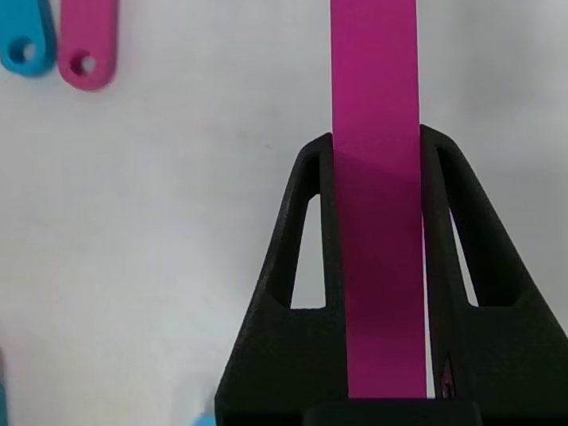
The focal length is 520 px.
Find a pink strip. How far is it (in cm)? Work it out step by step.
Pixel: (376, 117)
Edge pixels: (333, 162), (421, 160)
Apparent span = √((421 − 333)² + (162 − 160)²) = 88 px
Real span ≈ 2.0 cm
Distance = focal length × real span ÷ apparent span = 520 × 2.0 ÷ 88 = 11.8 cm
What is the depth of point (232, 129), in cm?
17.9
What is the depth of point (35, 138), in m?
0.183
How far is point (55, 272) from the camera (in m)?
0.179
